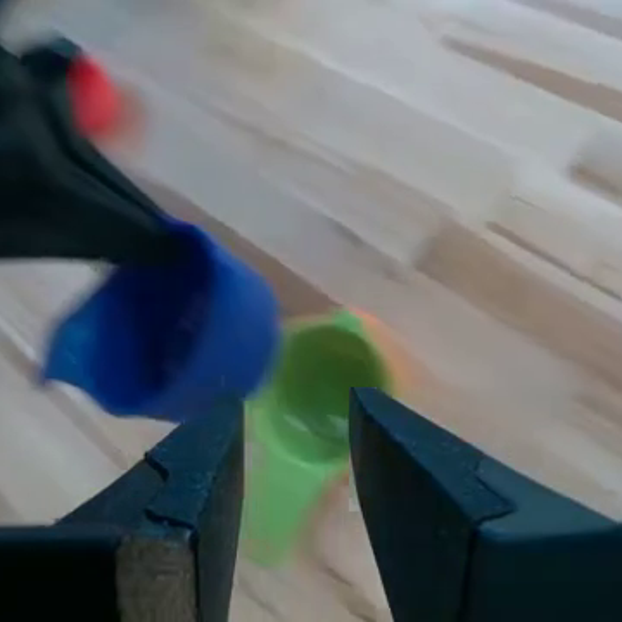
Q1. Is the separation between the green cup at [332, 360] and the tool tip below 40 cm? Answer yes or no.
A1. yes

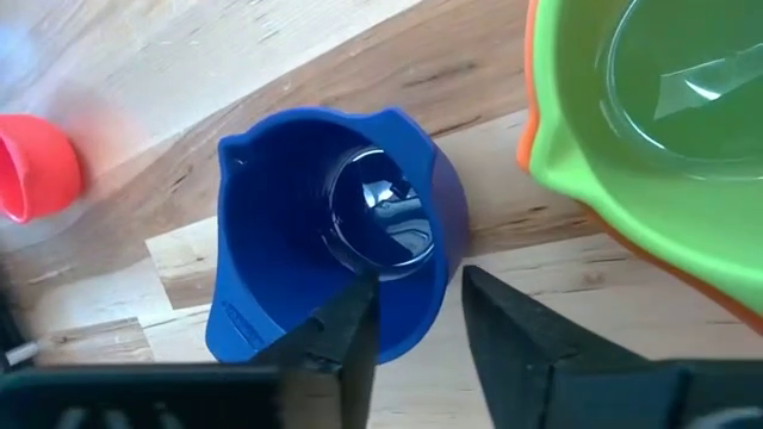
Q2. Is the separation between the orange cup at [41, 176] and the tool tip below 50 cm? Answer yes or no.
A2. yes

